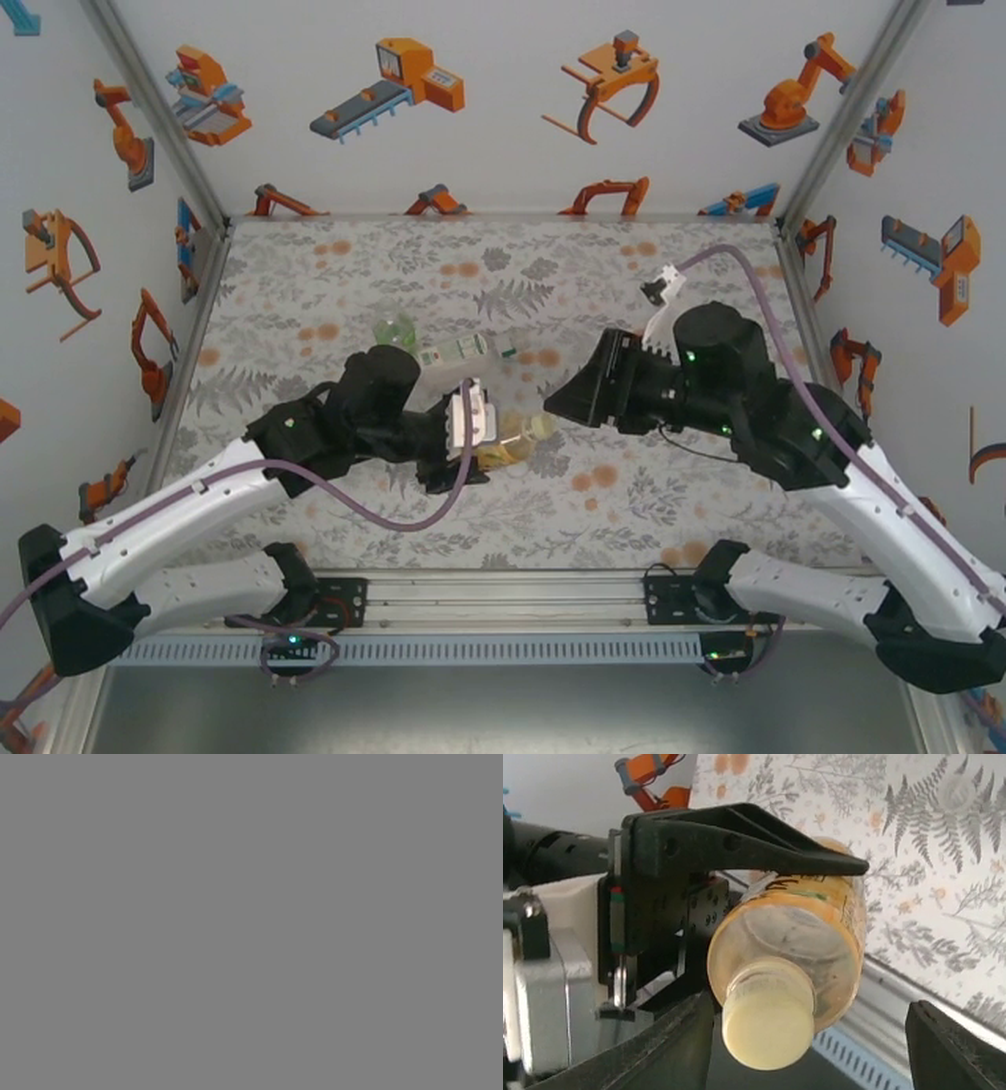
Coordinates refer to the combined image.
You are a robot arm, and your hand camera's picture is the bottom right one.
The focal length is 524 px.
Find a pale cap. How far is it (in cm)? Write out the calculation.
Location: (767, 1020)
Opposite edges: (722, 1013), (813, 1013)
Apparent span = 813 - 722 = 91 px
Real span ≈ 2.9 cm
Depth = focal length · real span / apparent span = 524 · 2.9 / 91 = 16.7 cm
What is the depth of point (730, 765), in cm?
70.6
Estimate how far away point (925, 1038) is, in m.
0.122
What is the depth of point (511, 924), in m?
0.167
